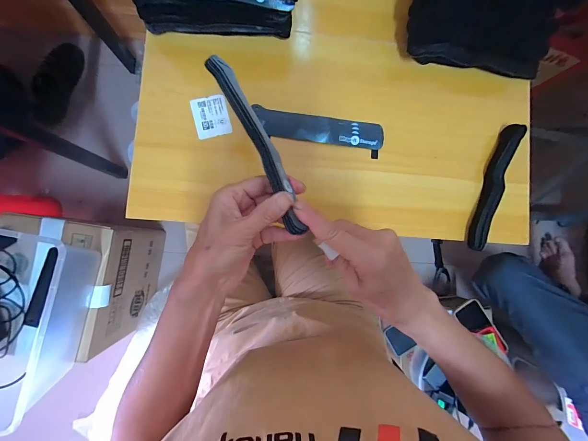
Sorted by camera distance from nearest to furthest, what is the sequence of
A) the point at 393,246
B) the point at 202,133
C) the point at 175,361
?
1. the point at 393,246
2. the point at 175,361
3. the point at 202,133

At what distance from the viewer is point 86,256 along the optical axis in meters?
0.555

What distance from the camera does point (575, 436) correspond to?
655 mm

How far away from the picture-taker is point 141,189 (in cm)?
37.1

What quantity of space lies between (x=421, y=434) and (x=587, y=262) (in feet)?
3.732

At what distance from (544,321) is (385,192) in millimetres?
569

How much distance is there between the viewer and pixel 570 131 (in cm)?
81.6

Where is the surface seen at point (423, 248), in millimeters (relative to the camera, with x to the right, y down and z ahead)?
(448, 97, 926)

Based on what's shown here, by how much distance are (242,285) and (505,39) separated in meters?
0.559

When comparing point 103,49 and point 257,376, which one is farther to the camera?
point 103,49

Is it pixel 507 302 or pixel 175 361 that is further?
pixel 507 302

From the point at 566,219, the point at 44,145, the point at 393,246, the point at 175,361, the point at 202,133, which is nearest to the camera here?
the point at 393,246

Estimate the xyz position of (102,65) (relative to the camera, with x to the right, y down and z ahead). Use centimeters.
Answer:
(-63.5, -51.4, 88.9)

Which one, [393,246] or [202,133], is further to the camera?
[202,133]

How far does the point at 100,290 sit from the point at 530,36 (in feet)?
2.827

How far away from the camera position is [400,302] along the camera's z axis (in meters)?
0.225

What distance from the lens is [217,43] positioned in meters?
0.400

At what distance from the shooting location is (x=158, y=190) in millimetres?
379

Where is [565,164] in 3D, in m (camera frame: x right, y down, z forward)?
(0.866, -0.180, 0.856)

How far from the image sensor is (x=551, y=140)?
854 millimetres

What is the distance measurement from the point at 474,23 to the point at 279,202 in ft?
1.264

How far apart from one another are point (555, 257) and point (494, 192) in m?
0.779

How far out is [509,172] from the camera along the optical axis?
1.443ft
